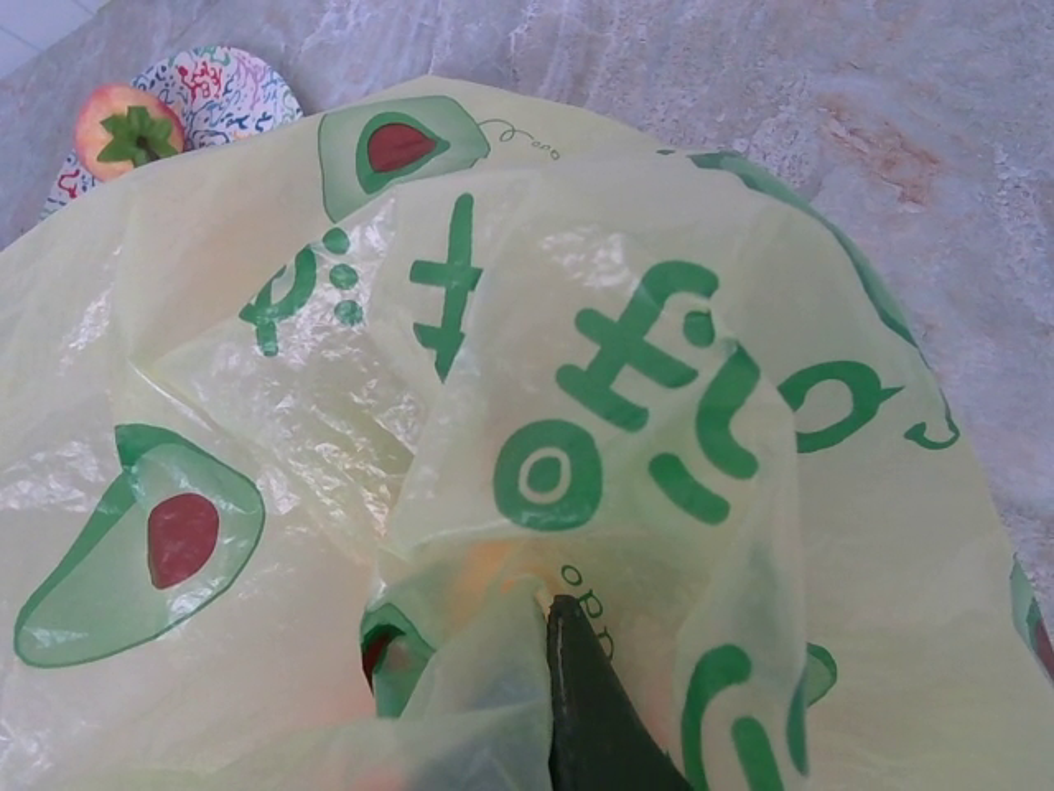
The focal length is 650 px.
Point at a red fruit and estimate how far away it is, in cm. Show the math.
Position in the image: (125, 131)
Edges: (75, 145), (168, 108)
Span in pixels = sqrt((168 - 75)^2 + (145 - 108)^2) = 100 px
True span: about 5.3 cm
Distance from the camera = focal length * true span / span in pixels = 650 * 5.3 / 100 = 34.5 cm
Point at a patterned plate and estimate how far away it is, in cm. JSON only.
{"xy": [228, 98], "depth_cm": 37.9}
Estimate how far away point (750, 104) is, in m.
0.25
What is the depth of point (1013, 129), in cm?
21.1
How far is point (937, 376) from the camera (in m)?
0.21
